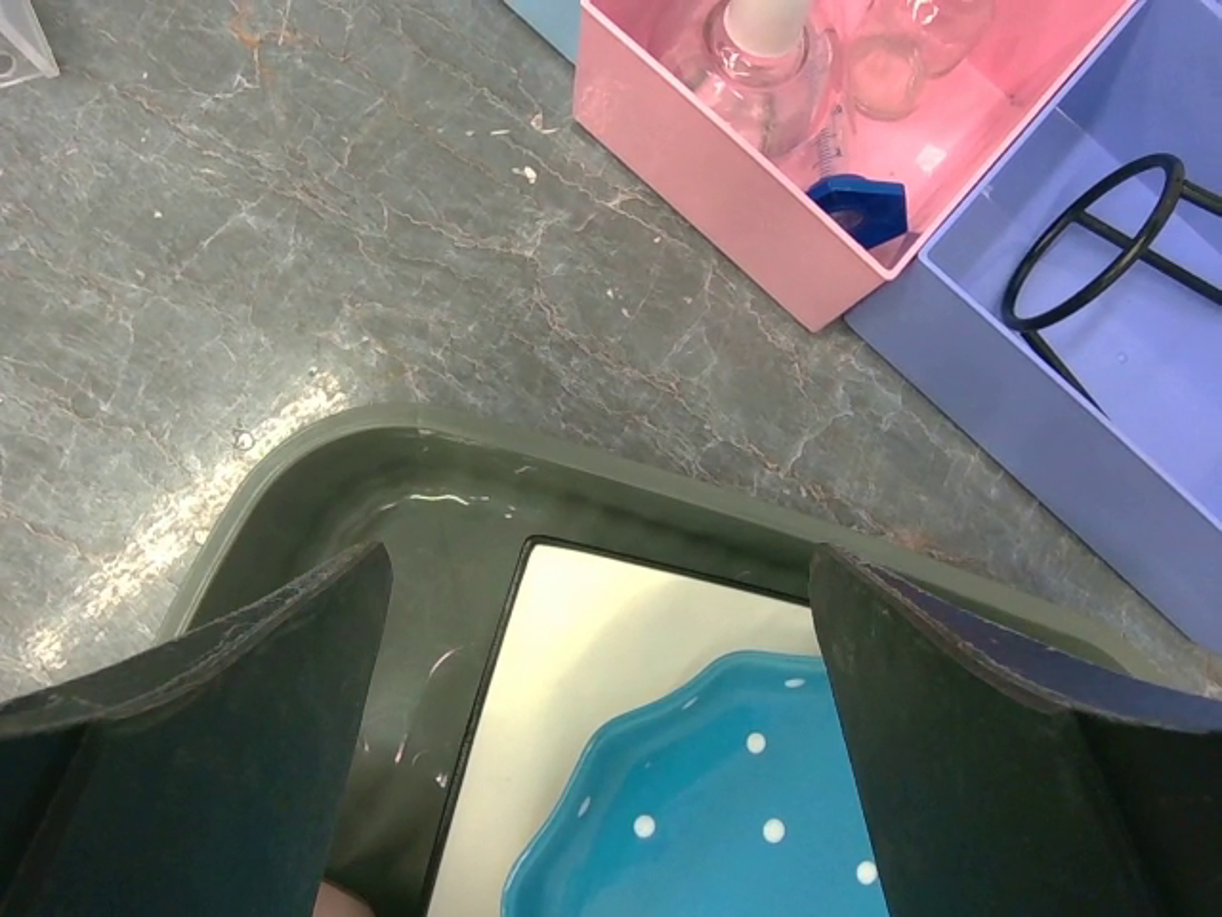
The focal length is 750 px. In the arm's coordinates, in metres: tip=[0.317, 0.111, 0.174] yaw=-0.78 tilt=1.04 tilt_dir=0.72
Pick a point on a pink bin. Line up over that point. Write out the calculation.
Pink bin: at (631, 104)
Going straight down, the gripper lands at: (560, 574)
Gap right in the picture ≈ 0.026 m
Gap up in the picture ≈ 0.182 m
Picture right, in the arm's axes = (cos(yaw), sin(yaw)) = (cos(-0.78), sin(-0.78)) = (0.711, -0.703)
Picture up, in the arm's axes = (-sin(yaw), cos(yaw)) = (0.703, 0.711)
Move = gap right × picture right + gap up × picture up = 0.026 × (0.711, -0.703) + 0.182 × (0.703, 0.711) = (0.146, 0.111) m
New position = tip + move = (0.317, 0.111) + (0.146, 0.111) = (0.463, 0.222) m
Length of the move = √(0.146² + 0.111²) = 0.183 m
Lined up before the move (within 0.02 m)? 0.183 ≥ 0.02, so no
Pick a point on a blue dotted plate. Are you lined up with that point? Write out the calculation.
Blue dotted plate: at (711, 803)
Going straight down, the gripper lands at: (560, 574)
Gap right in the picture ≈ 0.050 m
Gap up in the picture ≈ -0.077 m
Picture right, in the arm's axes = (cos(yaw), sin(yaw)) = (cos(-0.78), sin(-0.78)) = (0.711, -0.703)
Picture up, in the arm's axes = (-sin(yaw), cos(yaw)) = (0.703, 0.711)
Move = gap right × picture right + gap up × picture up = 0.050 × (0.711, -0.703) + (-0.077) × (0.703, 0.711) = (-0.019, -0.090) m
New position = tip + move = (0.317, 0.111) + (-0.019, -0.090) = (0.298, 0.021) m
Length of the move = √((-0.019)² + (-0.090)²) = 0.092 m
Lined up (within 0.02 m)? 0.092 ≥ 0.02, so no
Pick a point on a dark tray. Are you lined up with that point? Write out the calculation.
Dark tray: at (455, 491)
Going straight down, the gripper lands at: (560, 574)
Gap right in the picture ≈ -0.040 m
Gap up in the picture ≈ 0.033 m
Picture right, in the arm's axes = (cos(yaw), sin(yaw)) = (cos(-0.78), sin(-0.78)) = (0.711, -0.703)
Picture up, in the arm's axes = (-sin(yaw), cos(yaw)) = (0.703, 0.711)
Move = gap right × picture right + gap up × picture up = -0.040 × (0.711, -0.703) + 0.033 × (0.703, 0.711) = (-0.005, 0.052) m
New position = tip + move = (0.317, 0.111) + (-0.005, 0.052) = (0.312, 0.163) m
Length of the move = √((-0.005)² + 0.052²) = 0.052 m
Lined up (within 0.02 m)? 0.052 ≥ 0.02, so no
